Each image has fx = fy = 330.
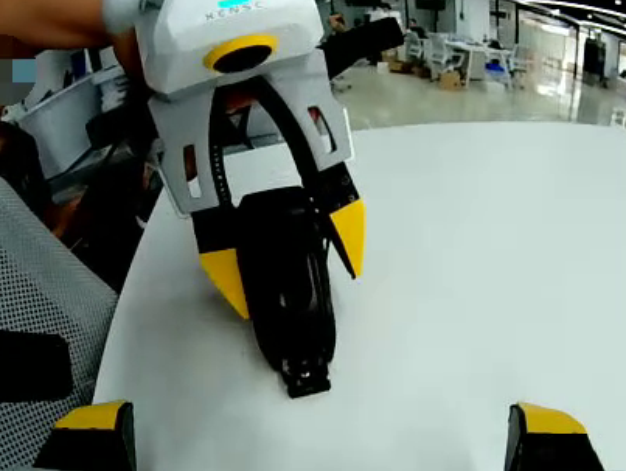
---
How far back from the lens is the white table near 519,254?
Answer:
0.229 metres.
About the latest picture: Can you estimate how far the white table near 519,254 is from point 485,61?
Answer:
4.724 metres.
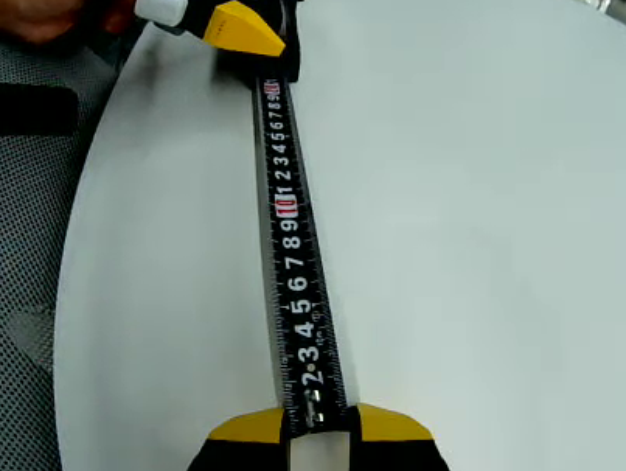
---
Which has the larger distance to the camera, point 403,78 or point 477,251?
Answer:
Point 403,78.
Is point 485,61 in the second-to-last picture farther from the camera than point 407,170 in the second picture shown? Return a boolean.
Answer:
True
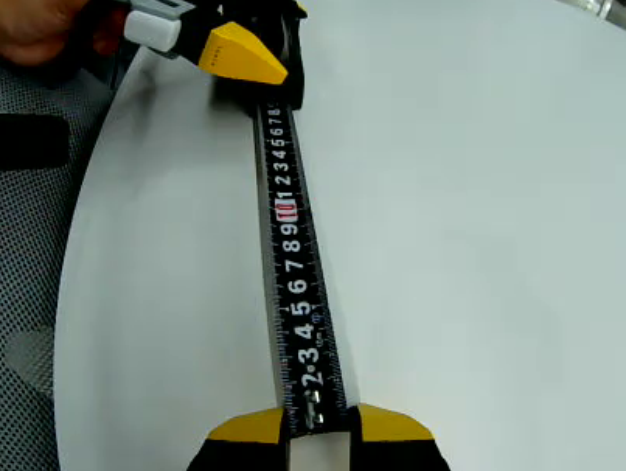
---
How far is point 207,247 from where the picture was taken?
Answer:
0.161 metres.
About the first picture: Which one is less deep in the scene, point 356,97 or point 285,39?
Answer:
Point 285,39.
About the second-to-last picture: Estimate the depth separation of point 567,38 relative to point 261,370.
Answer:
0.122 metres.
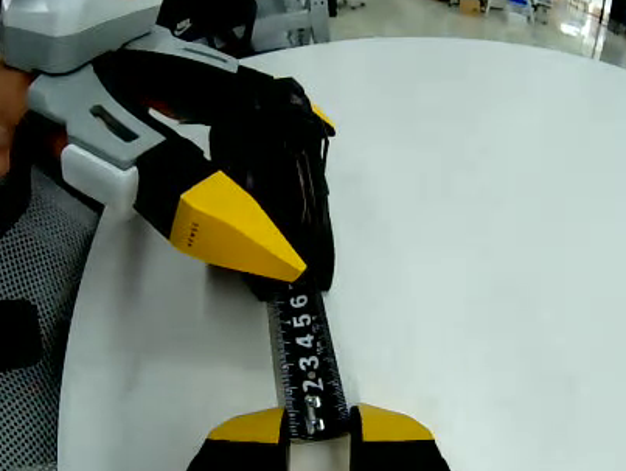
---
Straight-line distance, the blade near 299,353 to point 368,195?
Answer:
0.113 metres.
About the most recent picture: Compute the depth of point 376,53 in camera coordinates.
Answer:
0.377 metres.
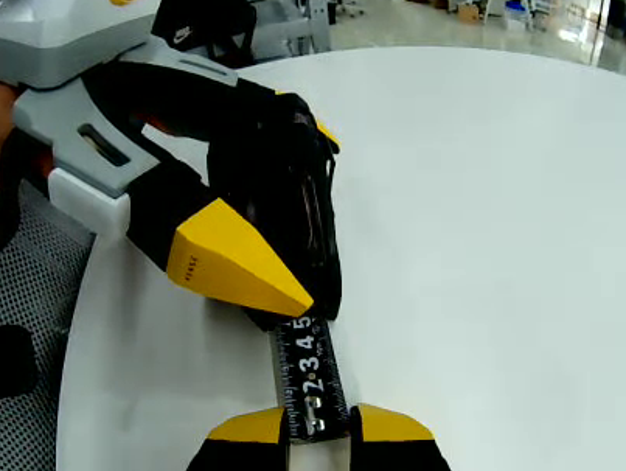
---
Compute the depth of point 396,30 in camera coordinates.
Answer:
2.724 metres.
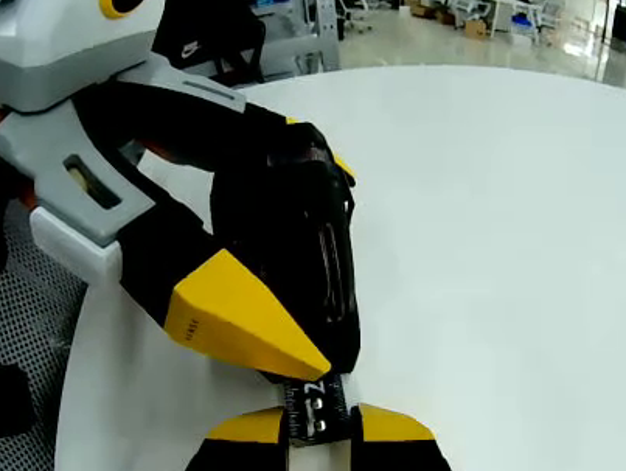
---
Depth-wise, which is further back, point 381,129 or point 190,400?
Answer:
Point 381,129.
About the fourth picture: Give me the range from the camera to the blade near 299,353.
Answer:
0.118 metres.
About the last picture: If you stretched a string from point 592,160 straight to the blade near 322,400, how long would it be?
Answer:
0.320 metres.
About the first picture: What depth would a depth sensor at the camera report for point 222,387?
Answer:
0.174 metres.
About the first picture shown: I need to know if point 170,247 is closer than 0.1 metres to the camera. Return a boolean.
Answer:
False
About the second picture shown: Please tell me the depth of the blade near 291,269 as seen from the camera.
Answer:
0.133 metres.
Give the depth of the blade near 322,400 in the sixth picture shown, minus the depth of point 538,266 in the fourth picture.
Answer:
-0.040 metres.
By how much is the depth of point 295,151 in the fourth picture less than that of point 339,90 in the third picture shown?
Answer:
0.066 metres.
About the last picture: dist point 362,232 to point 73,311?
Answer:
0.212 metres.
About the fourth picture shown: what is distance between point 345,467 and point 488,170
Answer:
0.200 metres.
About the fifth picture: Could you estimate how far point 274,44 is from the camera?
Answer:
1.049 metres.
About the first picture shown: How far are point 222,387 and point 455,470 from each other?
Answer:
0.136 metres.
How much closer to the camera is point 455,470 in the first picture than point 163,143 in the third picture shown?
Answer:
0.082 metres.
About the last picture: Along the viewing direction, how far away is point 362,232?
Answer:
0.198 metres.
